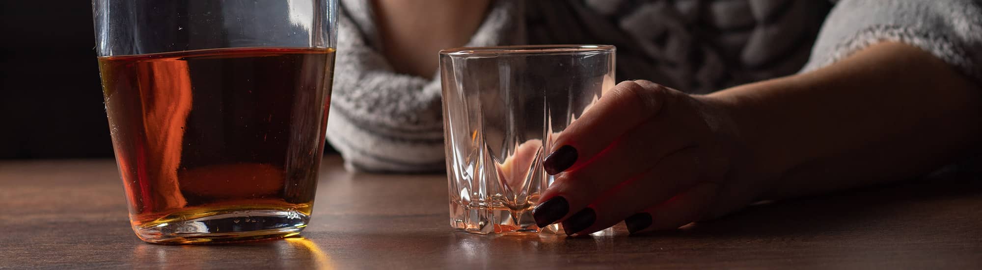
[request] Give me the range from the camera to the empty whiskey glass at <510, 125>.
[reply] about 57.0cm
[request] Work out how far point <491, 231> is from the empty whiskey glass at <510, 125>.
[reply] about 5.5cm
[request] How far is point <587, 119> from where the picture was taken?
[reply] about 56.6cm
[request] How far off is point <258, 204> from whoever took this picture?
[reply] about 57.2cm
